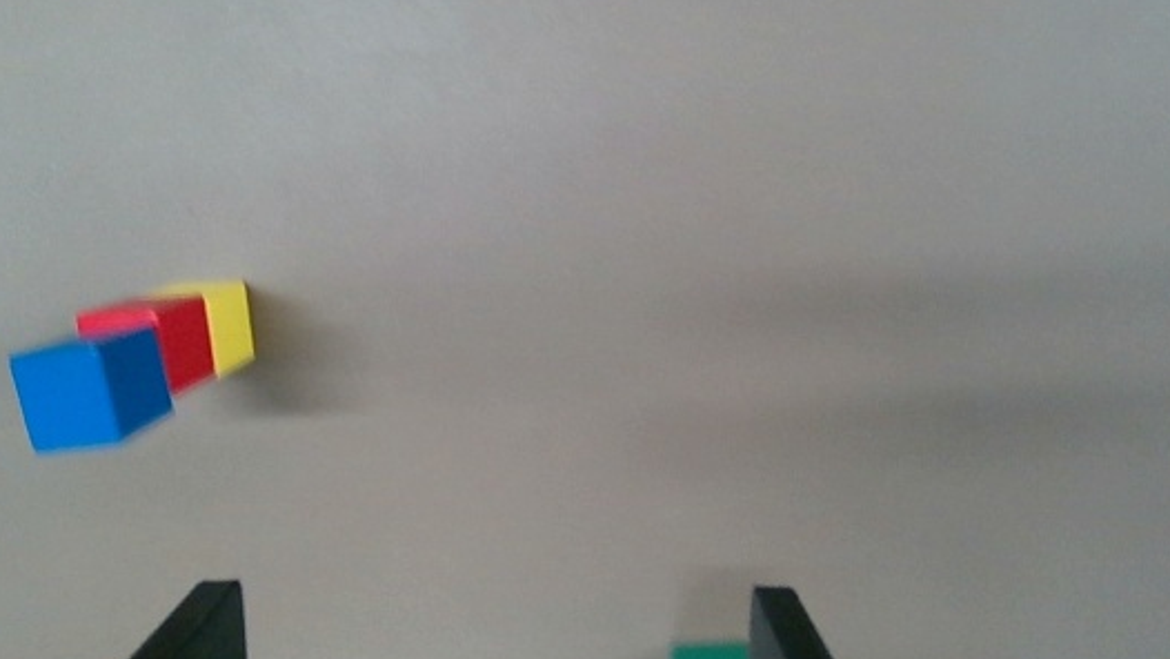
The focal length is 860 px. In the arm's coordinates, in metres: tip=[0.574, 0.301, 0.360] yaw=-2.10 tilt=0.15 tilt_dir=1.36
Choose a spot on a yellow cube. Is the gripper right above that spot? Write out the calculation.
Yellow cube: pixel (230, 315)
Spot straight below the gripper: (625, 296)
Gap right in the image ≈ -0.241 m
Gap up in the image ≈ -0.009 m
Image right, in the arm's axes = (cos(yaw), sin(yaw)) = (cos(-2.10), sin(-2.10)) = (-0.505, -0.863)
Image up, in the arm's axes = (-sin(yaw), cos(yaw)) = (0.863, -0.505)
Move = gap right × image right + gap up × image up = -0.241 × (-0.505, -0.863) + (-0.009) × (0.863, -0.505) = (0.114, 0.213) m
New position = tip + move = (0.574, 0.301) + (0.114, 0.213) = (0.688, 0.514) m
Distance to move = √(0.114² + 0.213²) = 0.242 m
Lined up (within 0.02 m)? 0.242 ≥ 0.02, so no
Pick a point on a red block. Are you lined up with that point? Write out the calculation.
Red block: pixel (181, 319)
Spot straight below the gripper: (625, 296)
Gap right in the image ≈ -0.241 m
Gap up in the image ≈ -0.001 m
Image right, in the arm's axes = (cos(yaw), sin(yaw)) = (cos(-2.10), sin(-2.10)) = (-0.505, -0.863)
Image up, in the arm's axes = (-sin(yaw), cos(yaw)) = (0.863, -0.505)
Move = gap right × image right + gap up × image up = -0.241 × (-0.505, -0.863) + (-0.001) × (0.863, -0.505) = (0.121, 0.208) m
New position = tip + move = (0.574, 0.301) + (0.121, 0.208) = (0.695, 0.509) m
Distance to move = √(0.121² + 0.208²) = 0.241 m
Lined up (within 0.02 m)? 0.241 ≥ 0.02, so no
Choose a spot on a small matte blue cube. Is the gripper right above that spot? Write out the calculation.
Small matte blue cube: pixel (92, 390)
Spot straight below the gripper: (625, 296)
Gap right in the image ≈ -0.247 m
Gap up in the image ≈ -0.023 m
Image right, in the arm's axes = (cos(yaw), sin(yaw)) = (cos(-2.10), sin(-2.10)) = (-0.505, -0.863)
Image up, in the arm's axes = (-sin(yaw), cos(yaw)) = (0.863, -0.505)
Move = gap right × image right + gap up × image up = -0.247 × (-0.505, -0.863) + (-0.023) × (0.863, -0.505) = (0.105, 0.225) m
New position = tip + move = (0.574, 0.301) + (0.105, 0.225) = (0.679, 0.526) m
Distance to move = √(0.105² + 0.225²) = 0.248 m
Lined up (within 0.02 m)? 0.248 ≥ 0.02, so no
